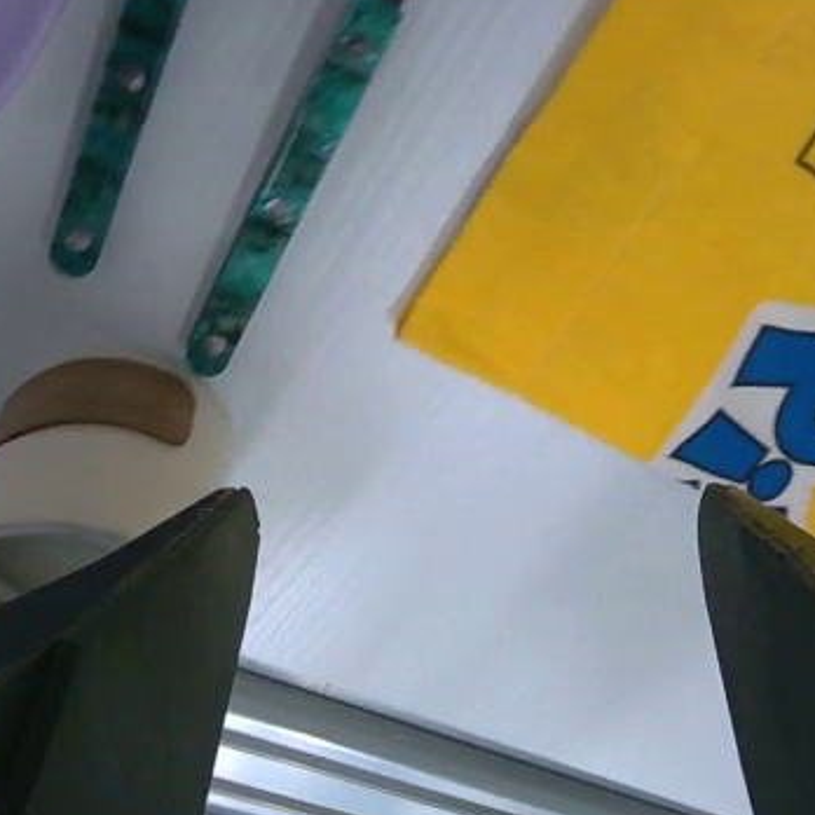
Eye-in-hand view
Which way, left or right, would the utensils at (296, 176) travel in the picture if someone kicked it straight away from the cup at (62, 492)?
right
Which word wrongly describes where the cup at (62, 492) is relative to the utensils at (296, 176), left or right?
right
